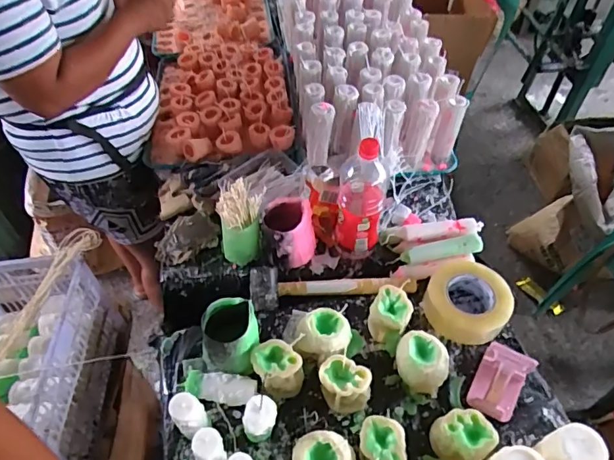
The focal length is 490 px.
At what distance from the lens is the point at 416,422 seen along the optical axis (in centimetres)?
72.3

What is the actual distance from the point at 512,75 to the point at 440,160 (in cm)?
164.5

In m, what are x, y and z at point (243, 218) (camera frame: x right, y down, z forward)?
(-0.108, -0.019, 0.817)

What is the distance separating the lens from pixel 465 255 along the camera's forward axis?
86.1cm

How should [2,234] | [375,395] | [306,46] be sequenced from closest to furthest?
1. [375,395]
2. [306,46]
3. [2,234]

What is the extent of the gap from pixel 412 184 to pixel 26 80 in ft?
2.38

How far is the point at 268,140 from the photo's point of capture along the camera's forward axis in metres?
1.01

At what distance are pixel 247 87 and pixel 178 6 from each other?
0.722ft

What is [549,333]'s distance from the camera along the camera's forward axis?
155.3cm

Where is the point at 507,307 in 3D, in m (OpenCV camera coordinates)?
(0.318, 0.123, 0.783)

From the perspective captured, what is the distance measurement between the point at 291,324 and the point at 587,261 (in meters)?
0.98

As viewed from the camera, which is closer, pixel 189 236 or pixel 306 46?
pixel 189 236

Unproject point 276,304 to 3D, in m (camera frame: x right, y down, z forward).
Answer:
(-0.053, 0.128, 0.828)

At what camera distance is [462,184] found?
191.3 centimetres

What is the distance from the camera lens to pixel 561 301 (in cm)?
157.2

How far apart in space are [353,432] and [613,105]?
91.69 inches

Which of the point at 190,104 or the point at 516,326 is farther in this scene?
the point at 516,326

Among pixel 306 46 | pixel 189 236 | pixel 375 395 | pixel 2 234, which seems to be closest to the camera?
pixel 375 395

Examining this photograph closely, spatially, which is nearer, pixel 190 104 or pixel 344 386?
pixel 344 386

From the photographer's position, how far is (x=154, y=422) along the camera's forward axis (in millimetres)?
1294

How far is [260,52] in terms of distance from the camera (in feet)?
4.18

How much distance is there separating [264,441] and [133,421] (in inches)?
24.30

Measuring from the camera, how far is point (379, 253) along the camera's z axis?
89.9 cm
